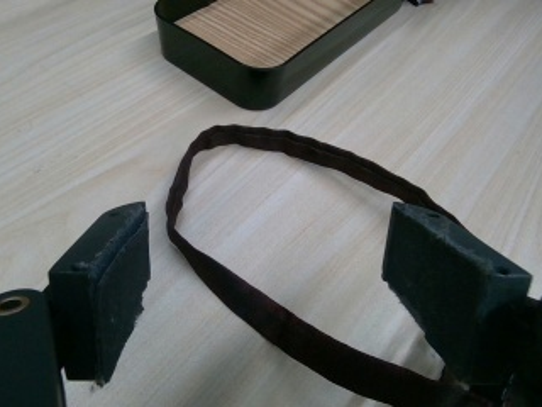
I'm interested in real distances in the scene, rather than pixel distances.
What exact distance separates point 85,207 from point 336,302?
12.6 cm

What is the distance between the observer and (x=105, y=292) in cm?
6.9

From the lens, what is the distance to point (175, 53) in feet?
0.748

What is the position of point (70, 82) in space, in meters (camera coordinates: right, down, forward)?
(-0.125, -0.075, 0.217)

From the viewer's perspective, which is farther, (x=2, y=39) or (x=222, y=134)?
(x=2, y=39)

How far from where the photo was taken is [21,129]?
192mm

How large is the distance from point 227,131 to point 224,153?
0.043 feet

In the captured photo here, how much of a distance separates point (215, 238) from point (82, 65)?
0.153 m

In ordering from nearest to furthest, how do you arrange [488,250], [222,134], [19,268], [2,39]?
[488,250]
[19,268]
[222,134]
[2,39]

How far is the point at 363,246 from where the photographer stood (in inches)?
7.16

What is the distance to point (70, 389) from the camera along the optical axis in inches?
4.88

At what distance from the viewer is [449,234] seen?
82 millimetres

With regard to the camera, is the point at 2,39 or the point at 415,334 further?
the point at 2,39

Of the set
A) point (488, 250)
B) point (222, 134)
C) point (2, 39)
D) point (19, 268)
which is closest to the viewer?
point (488, 250)

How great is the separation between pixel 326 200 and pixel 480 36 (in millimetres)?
218

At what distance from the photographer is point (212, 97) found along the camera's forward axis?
0.225m

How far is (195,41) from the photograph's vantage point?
210 mm

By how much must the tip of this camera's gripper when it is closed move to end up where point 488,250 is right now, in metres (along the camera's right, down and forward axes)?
(0.044, 0.002, -0.038)

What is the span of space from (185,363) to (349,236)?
0.096 m

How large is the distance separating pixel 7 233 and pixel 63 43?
5.80 inches

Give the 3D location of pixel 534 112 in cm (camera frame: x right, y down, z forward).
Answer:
(17.2, -6.0, 25.8)

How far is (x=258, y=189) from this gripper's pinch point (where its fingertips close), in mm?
80

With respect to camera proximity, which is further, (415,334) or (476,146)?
(476,146)

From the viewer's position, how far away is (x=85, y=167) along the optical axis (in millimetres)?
184

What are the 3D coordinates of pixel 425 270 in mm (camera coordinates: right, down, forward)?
(34, 15, 86)

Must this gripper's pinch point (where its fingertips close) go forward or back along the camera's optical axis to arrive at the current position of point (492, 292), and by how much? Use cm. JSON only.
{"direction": "back", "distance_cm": 4.5}

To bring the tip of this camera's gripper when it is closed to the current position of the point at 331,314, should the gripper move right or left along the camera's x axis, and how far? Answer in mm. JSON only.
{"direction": "right", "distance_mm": 27}
